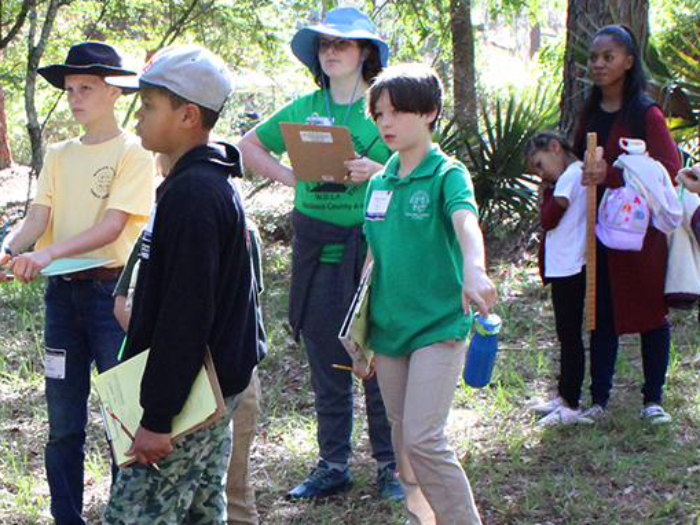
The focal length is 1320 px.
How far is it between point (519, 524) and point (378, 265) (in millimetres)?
1223

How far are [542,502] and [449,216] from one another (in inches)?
57.7

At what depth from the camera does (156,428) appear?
2.74 metres

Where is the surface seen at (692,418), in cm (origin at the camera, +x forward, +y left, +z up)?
(578, -135, -63)

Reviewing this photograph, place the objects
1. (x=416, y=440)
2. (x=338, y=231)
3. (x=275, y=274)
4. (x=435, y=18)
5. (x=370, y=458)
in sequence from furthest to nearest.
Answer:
(x=435, y=18) → (x=275, y=274) → (x=370, y=458) → (x=338, y=231) → (x=416, y=440)

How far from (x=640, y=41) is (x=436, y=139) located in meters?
1.19

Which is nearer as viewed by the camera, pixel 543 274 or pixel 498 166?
pixel 543 274

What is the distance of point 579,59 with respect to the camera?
757 cm

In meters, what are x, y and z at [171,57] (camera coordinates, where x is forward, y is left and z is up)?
(2.89, 0.39, 0.45)

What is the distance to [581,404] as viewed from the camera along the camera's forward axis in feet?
19.4

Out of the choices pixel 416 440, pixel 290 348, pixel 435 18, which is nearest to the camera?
pixel 416 440

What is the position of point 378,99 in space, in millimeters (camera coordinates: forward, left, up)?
(3825, -73, 459)

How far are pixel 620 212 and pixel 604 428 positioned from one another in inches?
35.7

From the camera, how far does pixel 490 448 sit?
5407 millimetres

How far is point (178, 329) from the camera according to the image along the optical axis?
269 centimetres

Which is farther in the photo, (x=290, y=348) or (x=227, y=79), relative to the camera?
(x=290, y=348)

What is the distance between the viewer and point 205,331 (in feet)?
8.91

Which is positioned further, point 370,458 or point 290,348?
point 290,348

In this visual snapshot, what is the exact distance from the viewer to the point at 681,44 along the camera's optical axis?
8.29 metres

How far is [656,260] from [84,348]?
249 cm

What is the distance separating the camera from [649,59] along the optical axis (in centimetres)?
770

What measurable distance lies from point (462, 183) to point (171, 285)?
4.23 ft

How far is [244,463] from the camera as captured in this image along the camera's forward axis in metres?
3.46
